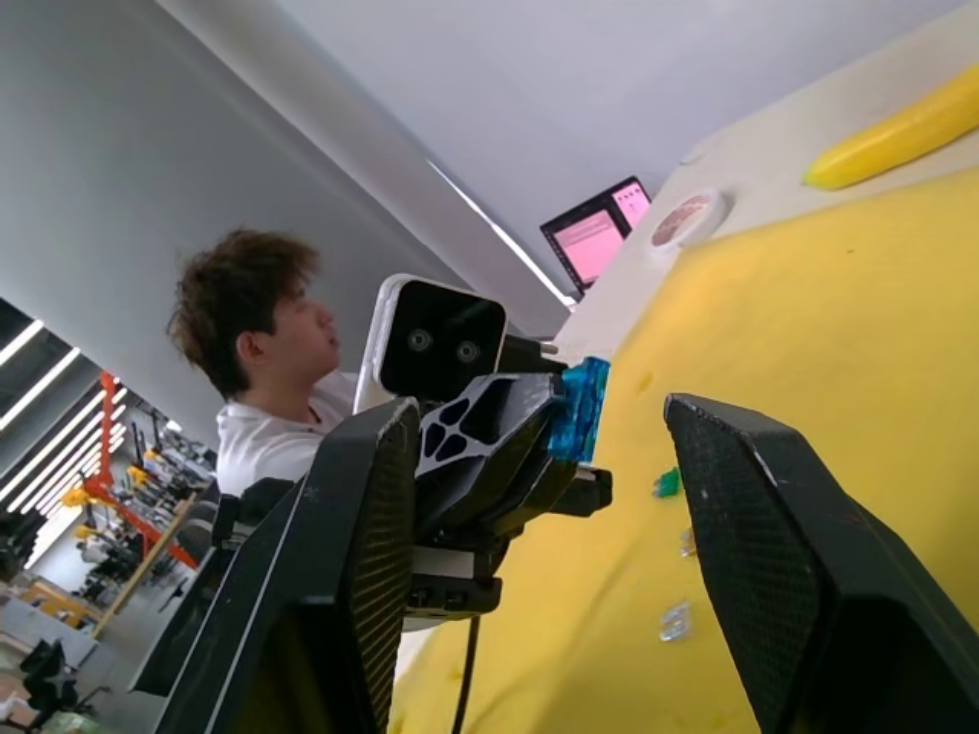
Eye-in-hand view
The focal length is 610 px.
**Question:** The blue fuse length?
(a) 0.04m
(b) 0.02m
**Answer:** b

